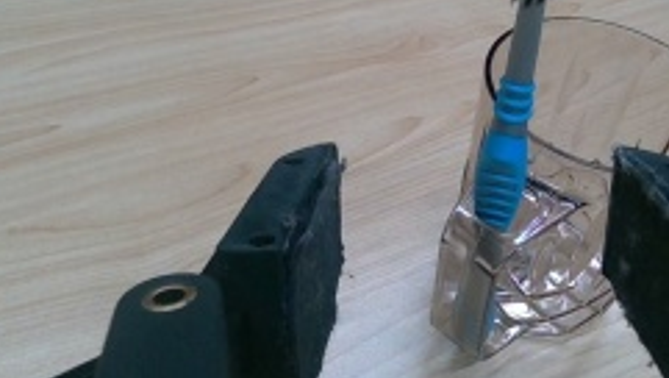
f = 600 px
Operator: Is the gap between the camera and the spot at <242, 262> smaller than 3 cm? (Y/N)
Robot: N
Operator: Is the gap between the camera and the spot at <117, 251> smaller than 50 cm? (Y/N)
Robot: Y
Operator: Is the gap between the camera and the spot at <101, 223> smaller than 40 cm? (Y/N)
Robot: Y
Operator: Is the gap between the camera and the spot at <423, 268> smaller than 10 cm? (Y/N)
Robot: N
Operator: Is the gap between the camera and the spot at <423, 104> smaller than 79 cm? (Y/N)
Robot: Y
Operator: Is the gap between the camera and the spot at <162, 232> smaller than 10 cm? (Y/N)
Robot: N
